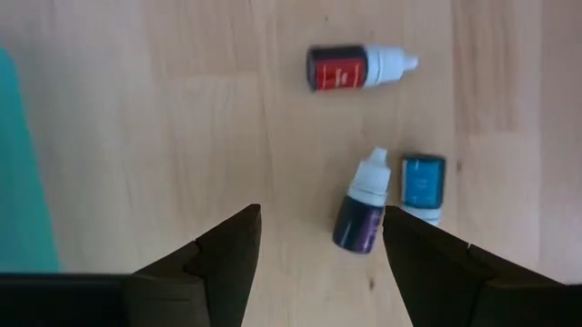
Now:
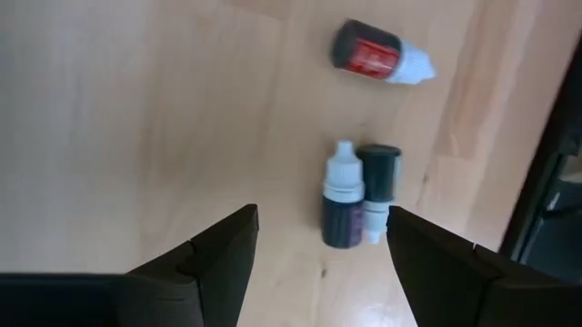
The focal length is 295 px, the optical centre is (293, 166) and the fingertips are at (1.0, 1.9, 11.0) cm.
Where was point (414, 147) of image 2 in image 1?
[433, 136]
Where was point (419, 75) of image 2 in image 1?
[399, 69]
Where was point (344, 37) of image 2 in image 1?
[308, 64]
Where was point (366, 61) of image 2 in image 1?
[333, 78]
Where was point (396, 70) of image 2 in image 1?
[367, 75]
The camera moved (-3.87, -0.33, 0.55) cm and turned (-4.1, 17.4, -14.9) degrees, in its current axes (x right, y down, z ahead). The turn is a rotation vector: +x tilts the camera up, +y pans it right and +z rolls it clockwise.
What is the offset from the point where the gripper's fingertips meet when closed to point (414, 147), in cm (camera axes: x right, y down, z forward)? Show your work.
Same point in image 1: (433, 136)
Lens distortion: small
Without the rotation = (433, 136) rotated by (4.1, -17.4, 14.9) degrees = (341, 141)
Shift in x = 341 - 414 = -73 px
Pixels from centre = 341 - 293 = 48 px
Depth = (focal length * move right - pixels from centre * move ahead) / shift = (295 * (-3.87) - 48 * 0.55) / (-73) = (-1141.65 - 26.4) / (-73) = -1168.05 / (-73) = 16.0 cm
Right of the camera = (x - centre x) * depth / focal length = (414 - 293) * 16.0 / 295 = 6.6 cm
Down from the camera = (y - centre y) * depth / focal length = (147 - 166) * 16.0 / 295 = -1.0 cm
From the fingertips = (right, down, depth) - fingertips = (6.6, -1.0, 16.0) - (1.0, 1.9, 11.0) = (5.6, -2.9, 5.0) cm
Is that point where the fingertips would close? no
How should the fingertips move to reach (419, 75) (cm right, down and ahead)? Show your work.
Same point in image 1: (399, 69)
Lens distortion: small
Without the rotation = (399, 69) rotated by (4.1, -17.4, 14.9) degrees = (330, 71)
Shift in x = 330 - 419 = -89 px
Pixels from centre = 330 - 293 = 37 px
Depth = (focal length * move right - pixels from centre * move ahead) / shift = (295 * (-3.87) - 37 * 0.55) / (-89) = (-1141.65 - 20.35) / (-89) = -1162 / (-89) = 13.1 cm
Right of the camera = (x - centre x) * depth / focal length = (419 - 293) * 13.1 / 295 = 5.6 cm
Down from the camera = (y - centre y) * depth / focal length = (75 - 166) * 13.1 / 295 = -4.0 cm
From the fingertips = (right, down, depth) - fingertips = (5.6, -4.0, 13.1) - (1.0, 1.9, 11.0) = (4.6, -5.9, 2.1) cm
Is that point where the fingertips would close? no
